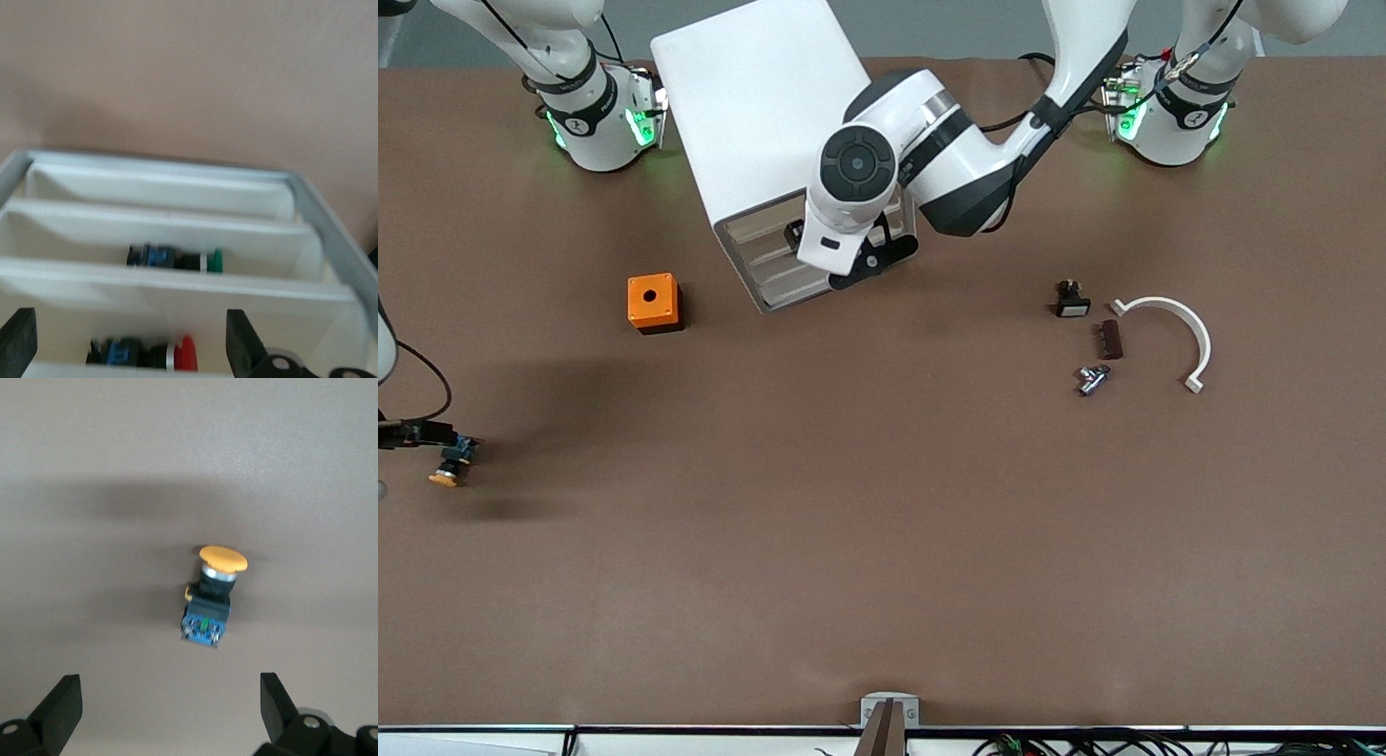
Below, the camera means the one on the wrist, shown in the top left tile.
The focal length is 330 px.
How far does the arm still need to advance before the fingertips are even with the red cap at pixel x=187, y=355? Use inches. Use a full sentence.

The forward distance from the fingertips along the gripper's pointing direction to the red cap at pixel x=187, y=355 is 2.2 in.

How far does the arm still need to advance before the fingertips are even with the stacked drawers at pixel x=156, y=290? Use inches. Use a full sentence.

The forward distance from the fingertips along the gripper's pointing direction to the stacked drawers at pixel x=156, y=290 is 1.5 in.

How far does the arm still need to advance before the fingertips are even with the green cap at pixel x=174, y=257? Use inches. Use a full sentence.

The forward distance from the fingertips along the gripper's pointing direction to the green cap at pixel x=174, y=257 is 4.1 in.

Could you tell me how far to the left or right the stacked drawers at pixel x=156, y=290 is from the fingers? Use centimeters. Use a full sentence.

To be in line with the stacked drawers at pixel x=156, y=290, the fingertips should slide 1.4 cm to the right.

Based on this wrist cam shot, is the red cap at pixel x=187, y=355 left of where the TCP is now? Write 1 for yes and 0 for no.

0

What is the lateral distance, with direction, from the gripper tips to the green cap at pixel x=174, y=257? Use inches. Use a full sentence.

The side offset from the fingertips to the green cap at pixel x=174, y=257 works out to 1.1 in to the right.

